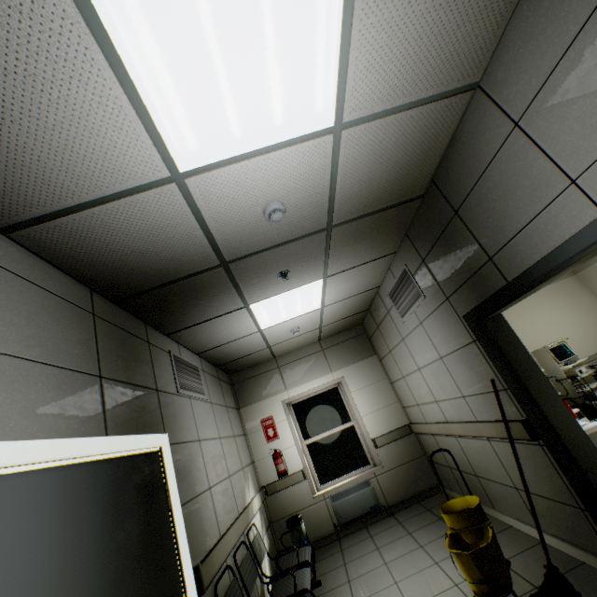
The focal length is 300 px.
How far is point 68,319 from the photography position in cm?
193

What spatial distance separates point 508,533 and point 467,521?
989 mm

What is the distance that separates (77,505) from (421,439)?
5404mm

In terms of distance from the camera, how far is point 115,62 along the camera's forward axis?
1.18m

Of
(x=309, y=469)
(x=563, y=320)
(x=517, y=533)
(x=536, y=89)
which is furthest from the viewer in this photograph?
(x=563, y=320)

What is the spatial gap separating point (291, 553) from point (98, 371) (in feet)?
11.9

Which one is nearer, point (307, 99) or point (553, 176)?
point (307, 99)

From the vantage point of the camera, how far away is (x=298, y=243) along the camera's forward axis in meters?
2.79

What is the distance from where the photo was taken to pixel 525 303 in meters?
6.56

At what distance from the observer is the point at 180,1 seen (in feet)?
3.58

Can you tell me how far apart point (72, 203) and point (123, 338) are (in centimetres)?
126

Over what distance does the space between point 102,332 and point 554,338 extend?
793cm

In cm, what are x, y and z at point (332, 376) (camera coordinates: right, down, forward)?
(70, 160, 612)

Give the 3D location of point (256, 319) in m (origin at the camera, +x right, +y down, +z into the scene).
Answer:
(-0.56, 0.28, 4.04)

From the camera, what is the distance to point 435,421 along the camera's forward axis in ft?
14.9

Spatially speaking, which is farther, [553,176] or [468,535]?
[468,535]

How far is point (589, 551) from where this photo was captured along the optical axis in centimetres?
245

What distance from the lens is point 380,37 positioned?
57.2 inches

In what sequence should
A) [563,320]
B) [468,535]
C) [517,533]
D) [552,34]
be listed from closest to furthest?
[552,34] < [468,535] < [517,533] < [563,320]

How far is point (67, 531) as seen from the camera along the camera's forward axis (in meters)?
1.37

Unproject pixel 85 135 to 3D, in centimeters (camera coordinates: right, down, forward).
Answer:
(-97, -74, 136)

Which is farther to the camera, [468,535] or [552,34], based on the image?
[468,535]

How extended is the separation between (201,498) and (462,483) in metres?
3.76
